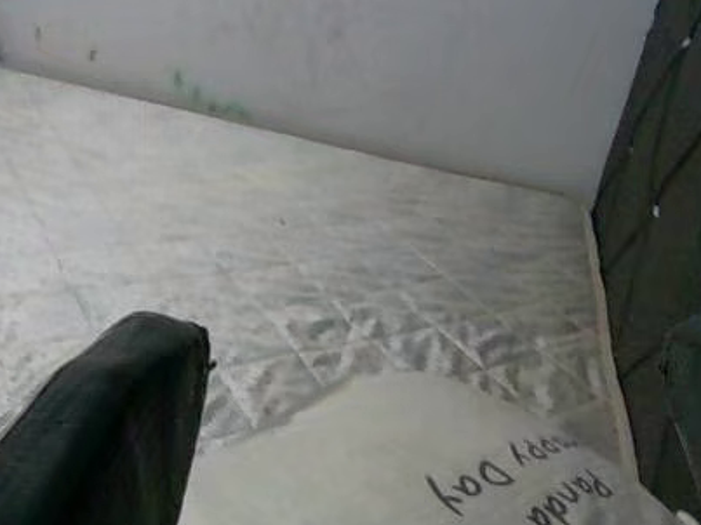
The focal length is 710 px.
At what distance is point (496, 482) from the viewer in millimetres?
410

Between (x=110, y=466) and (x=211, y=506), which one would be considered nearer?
(x=110, y=466)

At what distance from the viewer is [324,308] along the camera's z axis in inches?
33.63

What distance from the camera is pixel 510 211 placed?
3.846ft

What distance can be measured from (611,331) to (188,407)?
85.2 cm

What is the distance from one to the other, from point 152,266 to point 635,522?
0.641m

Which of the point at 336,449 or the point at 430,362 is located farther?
the point at 430,362

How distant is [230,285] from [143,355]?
0.794 m

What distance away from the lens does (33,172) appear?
1064mm

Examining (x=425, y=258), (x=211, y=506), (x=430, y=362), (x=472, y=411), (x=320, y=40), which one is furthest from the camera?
(x=320, y=40)

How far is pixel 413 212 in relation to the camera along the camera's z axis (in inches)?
44.34

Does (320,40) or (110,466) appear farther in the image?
(320,40)

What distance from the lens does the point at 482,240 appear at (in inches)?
42.12

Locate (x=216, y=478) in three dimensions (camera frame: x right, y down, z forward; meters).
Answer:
(-0.077, 0.126, 0.408)

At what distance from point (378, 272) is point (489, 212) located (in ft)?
0.998

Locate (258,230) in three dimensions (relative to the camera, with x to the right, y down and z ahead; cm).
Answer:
(-12.9, -4.4, 100.4)

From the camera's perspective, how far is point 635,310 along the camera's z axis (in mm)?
797

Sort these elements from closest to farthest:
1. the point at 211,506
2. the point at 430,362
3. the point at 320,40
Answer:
the point at 211,506 → the point at 430,362 → the point at 320,40

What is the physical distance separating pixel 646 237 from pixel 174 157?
74.7cm

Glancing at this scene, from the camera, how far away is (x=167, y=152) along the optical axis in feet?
3.938

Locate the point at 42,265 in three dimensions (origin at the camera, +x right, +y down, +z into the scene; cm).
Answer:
(-36.3, 0.4, 85.4)

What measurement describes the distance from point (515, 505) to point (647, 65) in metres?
0.895

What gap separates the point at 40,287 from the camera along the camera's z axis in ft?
2.659
